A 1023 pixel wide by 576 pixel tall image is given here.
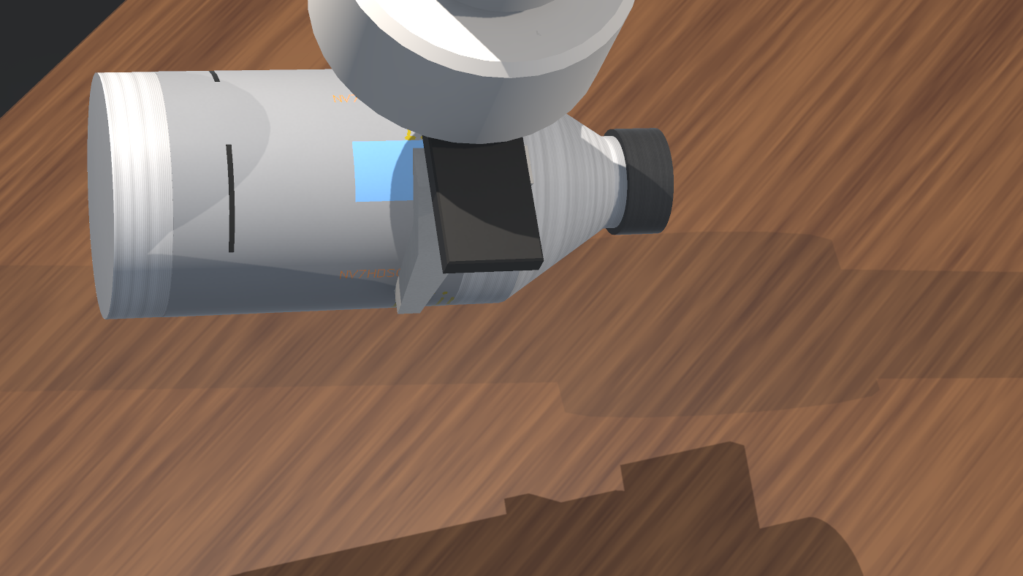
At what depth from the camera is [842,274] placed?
0.868m

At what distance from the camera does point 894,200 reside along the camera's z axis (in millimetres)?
883

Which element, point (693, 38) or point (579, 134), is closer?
point (579, 134)

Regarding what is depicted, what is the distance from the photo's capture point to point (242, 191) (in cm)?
59.4

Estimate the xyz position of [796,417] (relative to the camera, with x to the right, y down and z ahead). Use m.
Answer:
(0.103, 0.047, 0.840)

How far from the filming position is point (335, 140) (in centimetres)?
60.3

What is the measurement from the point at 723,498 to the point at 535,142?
244mm

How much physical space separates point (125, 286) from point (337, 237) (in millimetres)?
56

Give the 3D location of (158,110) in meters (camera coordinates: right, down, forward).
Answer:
(-0.091, -0.046, 0.596)

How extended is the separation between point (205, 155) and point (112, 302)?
46mm

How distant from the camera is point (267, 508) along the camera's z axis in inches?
32.65

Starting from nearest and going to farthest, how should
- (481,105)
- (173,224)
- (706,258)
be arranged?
(481,105)
(173,224)
(706,258)

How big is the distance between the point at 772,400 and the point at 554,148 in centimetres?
24.6

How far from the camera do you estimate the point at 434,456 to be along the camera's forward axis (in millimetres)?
837

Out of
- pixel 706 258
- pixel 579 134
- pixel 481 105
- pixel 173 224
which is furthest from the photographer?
pixel 706 258

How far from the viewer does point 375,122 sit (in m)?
0.608

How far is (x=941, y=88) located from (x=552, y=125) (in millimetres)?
321

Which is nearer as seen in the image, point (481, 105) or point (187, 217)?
point (481, 105)

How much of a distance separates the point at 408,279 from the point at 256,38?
0.355 metres

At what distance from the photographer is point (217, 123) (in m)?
0.597

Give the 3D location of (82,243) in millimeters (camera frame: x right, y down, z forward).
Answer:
(-164, -17, 886)

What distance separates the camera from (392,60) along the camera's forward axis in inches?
20.41
